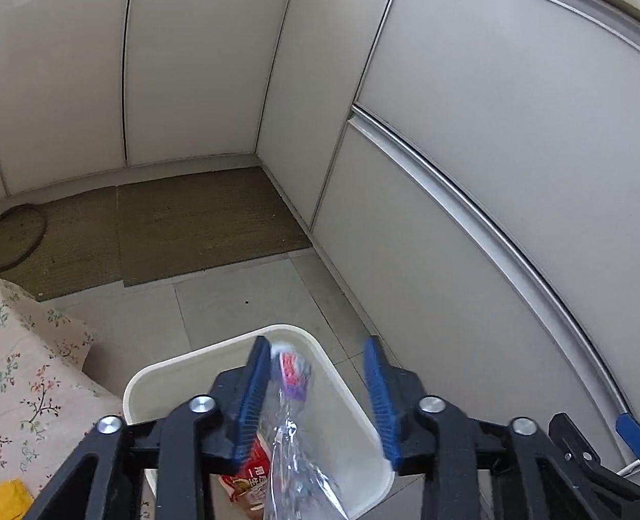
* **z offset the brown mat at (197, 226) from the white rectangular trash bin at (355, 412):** 48.1 cm
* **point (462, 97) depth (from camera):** 34.0 cm
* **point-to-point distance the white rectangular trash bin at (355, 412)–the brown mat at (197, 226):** 64.8 cm
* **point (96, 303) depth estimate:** 54.8 cm
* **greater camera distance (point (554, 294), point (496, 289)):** point (496, 289)
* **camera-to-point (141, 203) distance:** 78.1 cm
